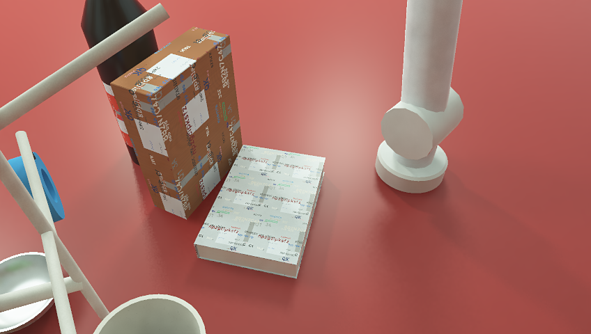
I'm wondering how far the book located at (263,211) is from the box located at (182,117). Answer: 166 mm.
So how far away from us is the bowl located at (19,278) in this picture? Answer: 526 mm.
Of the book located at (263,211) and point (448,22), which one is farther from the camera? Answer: The book located at (263,211).
